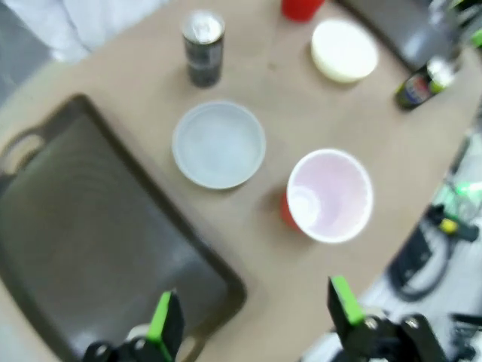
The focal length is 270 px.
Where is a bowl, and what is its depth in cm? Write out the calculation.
Pixel: (218, 143)
Opposite edges: (178, 124), (260, 165)
Size in the image = √((260 − 178)² + (165 − 124)²) = 92 px
Actual size ≈ 11.6 cm
Depth = focal length × actual size ÷ size in the image = 270 × 11.6 ÷ 92 = 34.0 cm
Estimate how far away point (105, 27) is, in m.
0.365
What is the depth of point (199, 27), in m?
0.282
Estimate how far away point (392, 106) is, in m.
0.396
